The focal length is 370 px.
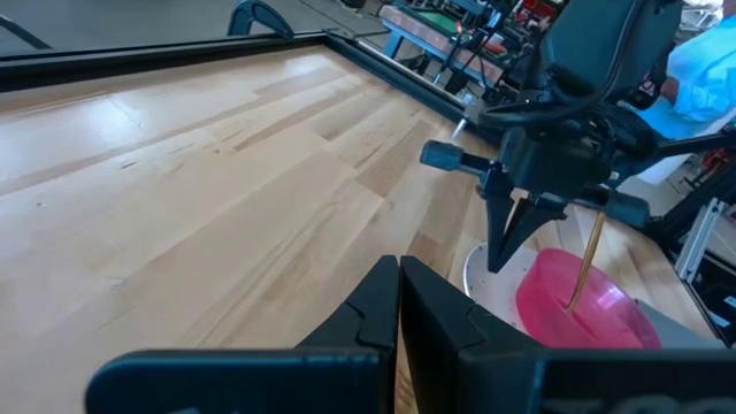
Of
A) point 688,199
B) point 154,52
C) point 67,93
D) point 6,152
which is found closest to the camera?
point 6,152

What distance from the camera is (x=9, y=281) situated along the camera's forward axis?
185mm

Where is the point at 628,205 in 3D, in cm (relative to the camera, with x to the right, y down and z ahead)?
(17.8, -0.4, 25.6)

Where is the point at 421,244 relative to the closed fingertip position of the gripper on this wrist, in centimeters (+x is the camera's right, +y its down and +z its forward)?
(3.9, 1.4, 25.4)

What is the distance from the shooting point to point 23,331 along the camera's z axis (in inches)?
6.76

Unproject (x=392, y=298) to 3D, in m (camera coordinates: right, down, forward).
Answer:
(0.004, 0.018, 0.076)

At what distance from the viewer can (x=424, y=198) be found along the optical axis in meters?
0.44

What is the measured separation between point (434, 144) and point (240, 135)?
194 mm

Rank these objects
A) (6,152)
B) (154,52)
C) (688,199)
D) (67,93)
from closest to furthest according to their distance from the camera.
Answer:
(6,152) < (67,93) < (154,52) < (688,199)

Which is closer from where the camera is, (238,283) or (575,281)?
(238,283)

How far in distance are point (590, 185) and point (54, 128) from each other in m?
0.40

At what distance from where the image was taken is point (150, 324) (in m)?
0.20

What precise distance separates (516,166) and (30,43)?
2.53 m

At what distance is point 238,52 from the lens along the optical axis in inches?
20.35

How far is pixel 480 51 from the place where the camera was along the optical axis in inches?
70.68

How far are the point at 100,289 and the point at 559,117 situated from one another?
0.972ft

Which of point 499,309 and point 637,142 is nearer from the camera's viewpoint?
point 637,142

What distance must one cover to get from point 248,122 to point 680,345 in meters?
0.53

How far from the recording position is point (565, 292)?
0.33 metres

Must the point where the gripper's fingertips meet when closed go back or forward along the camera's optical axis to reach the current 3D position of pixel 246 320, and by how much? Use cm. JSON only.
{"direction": "forward", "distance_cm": 11.5}

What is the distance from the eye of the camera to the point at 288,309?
24.2cm

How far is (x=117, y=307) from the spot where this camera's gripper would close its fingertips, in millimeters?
173

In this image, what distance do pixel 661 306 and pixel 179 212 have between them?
58.4 centimetres

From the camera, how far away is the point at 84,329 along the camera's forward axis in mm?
183

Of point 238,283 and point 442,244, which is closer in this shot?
point 238,283

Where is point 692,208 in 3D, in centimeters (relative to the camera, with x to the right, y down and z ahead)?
(56.6, -0.3, 64.8)

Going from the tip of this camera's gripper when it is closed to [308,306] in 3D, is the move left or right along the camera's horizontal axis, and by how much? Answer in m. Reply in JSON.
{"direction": "left", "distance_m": 0.052}
